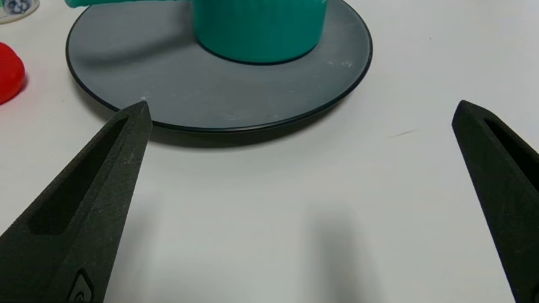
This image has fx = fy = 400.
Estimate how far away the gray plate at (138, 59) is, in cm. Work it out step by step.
True size ~ 20.2 cm
Edge pixels: (70, 70), (371, 60)
Size in the image = sqrt((371 - 70)**2 + (70 - 60)**2) = 301 px
Depth = focal length * true size / size in the image = 400 * 20.2 / 301 = 26.8 cm
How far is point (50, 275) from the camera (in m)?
0.069
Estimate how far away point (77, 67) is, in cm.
26.3
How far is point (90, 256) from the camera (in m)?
0.083
